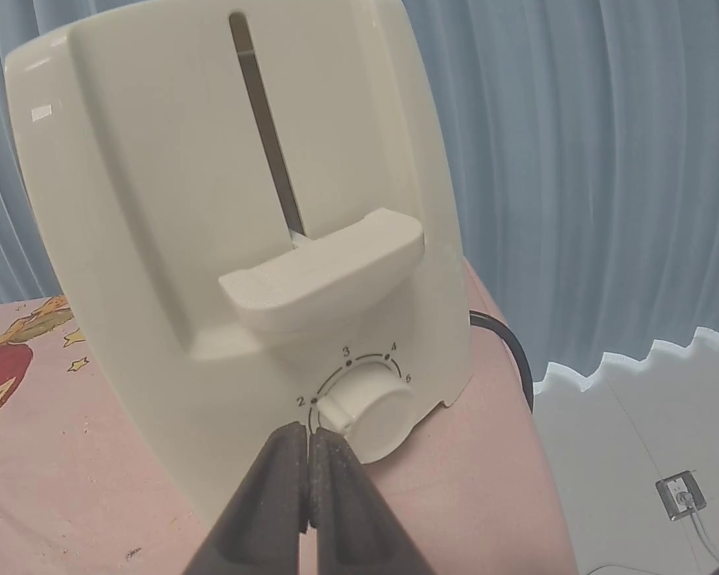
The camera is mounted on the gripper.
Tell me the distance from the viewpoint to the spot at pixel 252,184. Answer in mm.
75 millimeters

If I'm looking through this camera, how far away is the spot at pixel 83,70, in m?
0.047 meters

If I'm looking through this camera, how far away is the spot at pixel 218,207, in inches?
2.8 inches

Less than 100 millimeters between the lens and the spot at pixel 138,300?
yes

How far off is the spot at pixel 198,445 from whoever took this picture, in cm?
8.4 centimeters

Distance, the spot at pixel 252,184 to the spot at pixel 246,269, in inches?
0.8 inches

